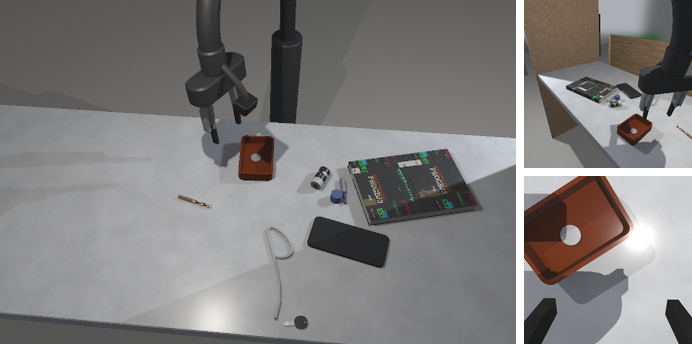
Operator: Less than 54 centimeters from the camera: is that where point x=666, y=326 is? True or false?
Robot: true
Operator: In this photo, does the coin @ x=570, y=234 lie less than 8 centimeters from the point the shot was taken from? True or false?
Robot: false
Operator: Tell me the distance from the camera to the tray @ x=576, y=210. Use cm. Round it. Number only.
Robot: 19
